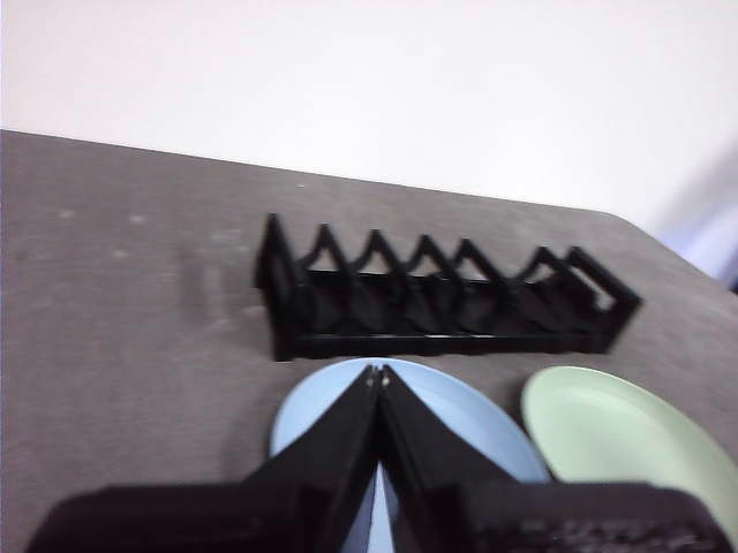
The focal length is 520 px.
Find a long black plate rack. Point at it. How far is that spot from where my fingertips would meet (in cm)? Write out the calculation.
Where the fingertips would meet: pixel (377, 382), depth ≈ 13.3 cm
Long black plate rack: pixel (565, 304), depth ≈ 62.2 cm
Forward = object depth - fingertip depth = 62.2 - 13.3 = 48.9 cm
Right of the fingertips ≈ 22.3 cm
Down from the fingertips ≈ 0.6 cm
Total distance = sqrt(forward^2 + right^2 + down^2) = sqrt(48.9^2 + 22.3^2 + 0.6^2) = 53.7 cm
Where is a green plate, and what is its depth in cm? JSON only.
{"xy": [601, 429], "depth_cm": 48.7}
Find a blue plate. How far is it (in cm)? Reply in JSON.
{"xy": [457, 403], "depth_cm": 43.4}
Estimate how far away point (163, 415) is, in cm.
35.6
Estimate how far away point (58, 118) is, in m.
0.652
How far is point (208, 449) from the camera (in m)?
0.344
